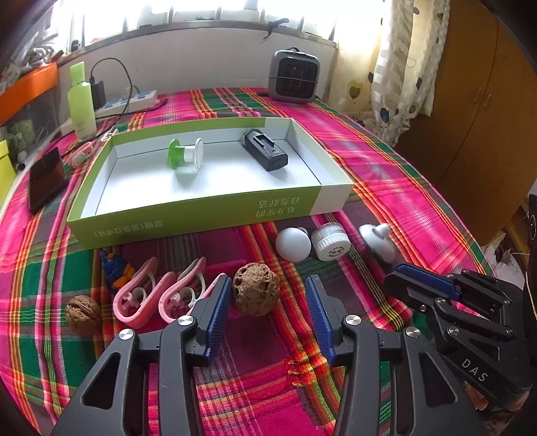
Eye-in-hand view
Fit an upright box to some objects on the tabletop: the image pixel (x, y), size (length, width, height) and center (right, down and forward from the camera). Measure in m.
- brown walnut: [256, 291]; [0.028, 0.025, 0.025]; [-0.008, 0.045, 0.117] m
- white ball: [293, 244]; [0.024, 0.016, 0.023]; [0.017, 0.022, 0.144] m

